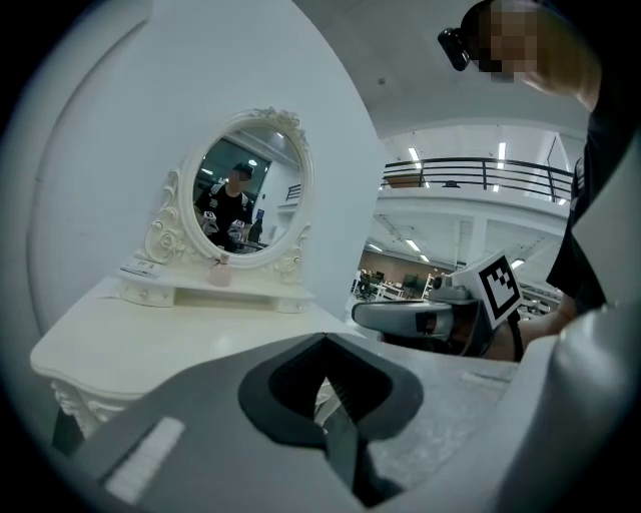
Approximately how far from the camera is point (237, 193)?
1.735ft

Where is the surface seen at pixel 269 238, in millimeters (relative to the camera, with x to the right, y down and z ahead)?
(-236, -84, 663)

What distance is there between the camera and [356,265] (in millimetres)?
1150

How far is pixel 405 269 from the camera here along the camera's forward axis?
4.94 metres

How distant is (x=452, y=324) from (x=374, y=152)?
1305 millimetres

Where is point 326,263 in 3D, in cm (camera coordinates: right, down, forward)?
(2.4, 3.3, 90.2)

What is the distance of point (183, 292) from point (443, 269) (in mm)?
6087

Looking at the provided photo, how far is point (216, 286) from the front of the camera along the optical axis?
43.8cm

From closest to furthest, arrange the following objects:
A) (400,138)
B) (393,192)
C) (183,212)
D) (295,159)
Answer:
(183,212) → (295,159) → (393,192) → (400,138)

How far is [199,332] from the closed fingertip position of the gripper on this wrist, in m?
0.43

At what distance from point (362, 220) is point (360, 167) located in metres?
0.38

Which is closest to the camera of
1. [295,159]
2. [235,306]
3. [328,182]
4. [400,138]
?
[235,306]

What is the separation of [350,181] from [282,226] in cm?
53.5

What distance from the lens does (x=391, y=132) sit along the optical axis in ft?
10.55

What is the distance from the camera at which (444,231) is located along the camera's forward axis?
2.93 metres

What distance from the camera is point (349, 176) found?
34.57 inches

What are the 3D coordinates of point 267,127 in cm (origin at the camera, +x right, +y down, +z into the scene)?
(-22.9, -55.2, 50.6)

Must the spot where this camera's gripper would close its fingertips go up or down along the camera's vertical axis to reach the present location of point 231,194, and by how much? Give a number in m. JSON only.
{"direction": "up", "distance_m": 0.298}

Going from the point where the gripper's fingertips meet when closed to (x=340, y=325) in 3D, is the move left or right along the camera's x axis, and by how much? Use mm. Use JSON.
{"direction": "right", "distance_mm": 78}

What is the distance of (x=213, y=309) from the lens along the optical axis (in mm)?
450

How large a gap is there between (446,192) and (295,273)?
2.88 meters

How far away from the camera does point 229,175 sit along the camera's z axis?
1.598ft

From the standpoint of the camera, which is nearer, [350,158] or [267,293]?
[267,293]

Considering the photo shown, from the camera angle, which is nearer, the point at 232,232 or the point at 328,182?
the point at 232,232

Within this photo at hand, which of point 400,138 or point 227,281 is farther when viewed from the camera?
point 400,138

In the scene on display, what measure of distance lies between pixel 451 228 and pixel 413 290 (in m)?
2.94

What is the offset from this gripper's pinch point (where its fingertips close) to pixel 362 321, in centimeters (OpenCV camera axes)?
(3.4, 1.3, 3.8)
